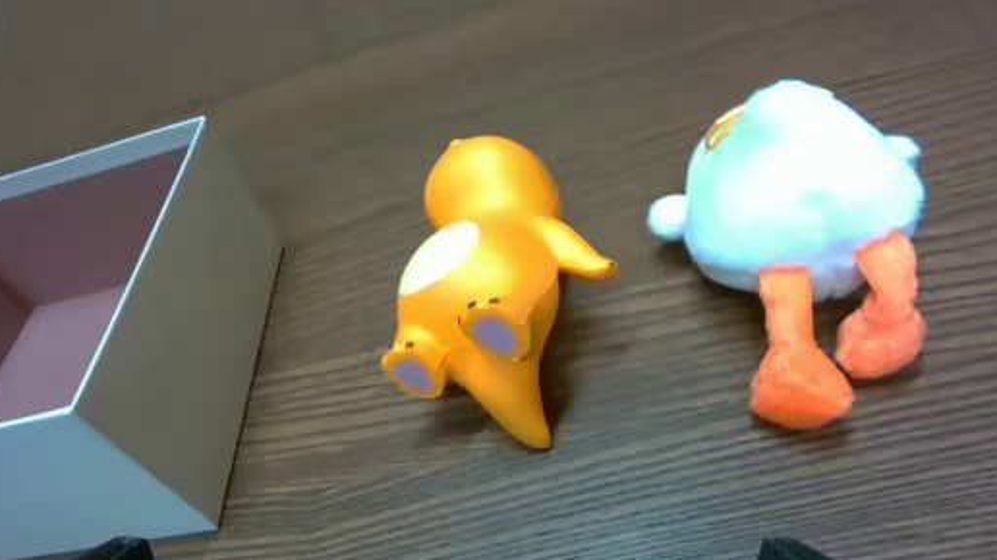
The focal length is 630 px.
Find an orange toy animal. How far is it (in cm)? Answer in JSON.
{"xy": [478, 286], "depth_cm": 21.7}
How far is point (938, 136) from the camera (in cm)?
30.1
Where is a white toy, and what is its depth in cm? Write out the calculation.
Location: (791, 219)
Opposite edges: (738, 106), (887, 373)
Span in the image = sqrt((887 - 738)^2 + (373 - 106)^2) = 306 px
Actual span ≈ 11.1 cm
Depth = focal length * actual span / span in the image = 630 * 11.1 / 306 = 22.9 cm
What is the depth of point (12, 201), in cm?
36.3
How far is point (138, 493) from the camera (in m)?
0.241
